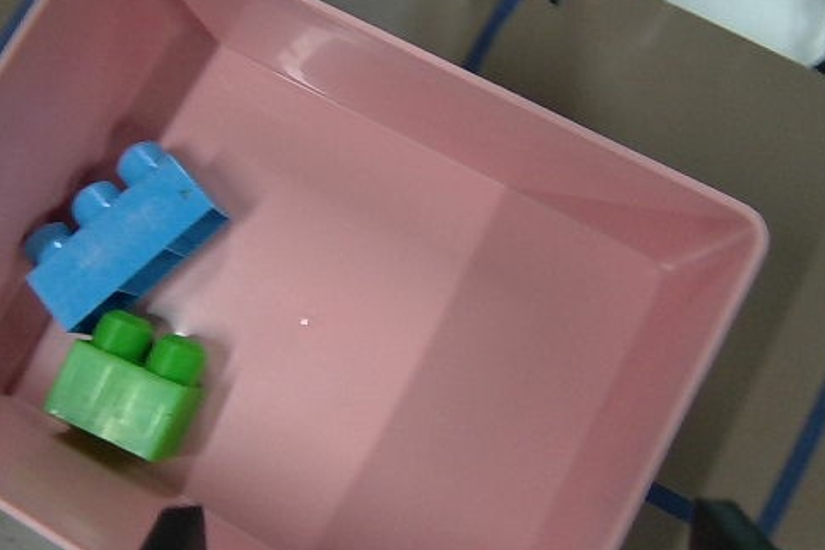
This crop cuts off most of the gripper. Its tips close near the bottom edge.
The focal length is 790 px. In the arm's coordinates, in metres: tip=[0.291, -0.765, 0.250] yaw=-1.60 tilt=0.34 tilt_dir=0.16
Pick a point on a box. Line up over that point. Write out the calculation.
Box: pixel (398, 99)
Going straight down, the gripper lands at: (446, 465)
Offset right in the image ≈ -0.016 m
Offset up in the image ≈ 0.174 m
Image right, in the arm's axes = (cos(yaw), sin(yaw)) = (cos(-1.60), sin(-1.60)) = (-0.029, -1.000)
Image up, in the arm's axes = (-sin(yaw), cos(yaw)) = (1.000, -0.029)
Move = offset right · image right + offset up · image up = -0.016 · (-0.029, -1.000) + 0.174 · (1.000, -0.029) = (0.174, 0.011) m
Target = tip + move = (0.291, -0.765) + (0.174, 0.011) = (0.465, -0.754) m
Length of the move = √(0.174² + 0.011²) = 0.174 m
Lined up before the move (within 0.02 m)? 0.174 ≥ 0.02, so no
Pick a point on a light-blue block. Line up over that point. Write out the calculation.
Light-blue block: pixel (117, 243)
Going straight down, the gripper lands at: (446, 465)
Offset right in the image ≈ -0.160 m
Offset up in the image ≈ 0.111 m
Image right, in the arm's axes = (cos(yaw), sin(yaw)) = (cos(-1.60), sin(-1.60)) = (-0.029, -1.000)
Image up, in the arm's axes = (-sin(yaw), cos(yaw)) = (1.000, -0.029)
Move = offset right · image right + offset up · image up = -0.160 · (-0.029, -1.000) + 0.111 · (1.000, -0.029) = (0.116, 0.157) m
Target = tip + move = (0.291, -0.765) + (0.116, 0.157) = (0.407, -0.608) m
Length of the move = √(0.116² + 0.157²) = 0.195 m
Lined up before the move (within 0.02 m)? 0.195 ≥ 0.02, so no
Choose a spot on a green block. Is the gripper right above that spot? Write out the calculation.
Green block: pixel (128, 397)
Going straight down, the gripper lands at: (446, 465)
Offset right in the image ≈ -0.153 m
Offset up in the image ≈ 0.037 m
Image right, in the arm's axes = (cos(yaw), sin(yaw)) = (cos(-1.60), sin(-1.60)) = (-0.029, -1.000)
Image up, in the arm's axes = (-sin(yaw), cos(yaw)) = (1.000, -0.029)
Move = offset right · image right + offset up · image up = -0.153 · (-0.029, -1.000) + 0.037 · (1.000, -0.029) = (0.041, 0.152) m
Target = tip + move = (0.291, -0.765) + (0.041, 0.152) = (0.332, -0.613) m
Length of the move = √(0.041² + 0.152²) = 0.157 m
Lined up (within 0.02 m)? 0.157 ≥ 0.02, so no
